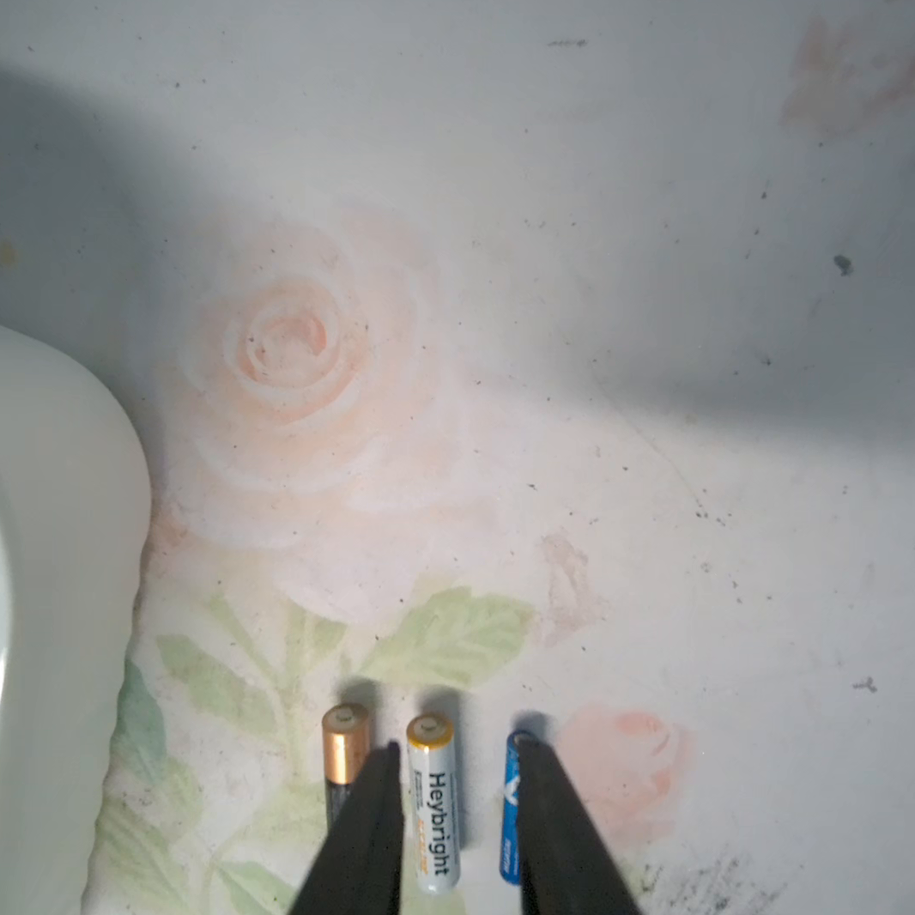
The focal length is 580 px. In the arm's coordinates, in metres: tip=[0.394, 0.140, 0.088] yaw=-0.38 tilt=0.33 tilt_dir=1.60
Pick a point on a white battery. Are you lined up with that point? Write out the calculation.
White battery: at (433, 790)
Where the gripper would land: (478, 575)
Offset right in the image: about -0.012 m
Offset up in the image: about -0.059 m
Image right, in the arm's axes = (cos(yaw), sin(yaw)) = (cos(-0.38), sin(-0.38)) = (0.929, -0.371)
Image up, in the arm's axes = (-sin(yaw), cos(yaw)) = (0.371, 0.929)
Move = offset right * image right + offset up * image up = -0.012 * (0.929, -0.371) + (-0.059) * (0.371, 0.929) = (-0.033, -0.050) m
Target = tip + move = (0.394, 0.140) + (-0.033, -0.050) = (0.361, 0.090) m
Distance to move = sqrt((-0.033)^2 + (-0.050)^2) = 0.060 m
Lined up (within 0.02 m)? 0.060 >= 0.02, so no
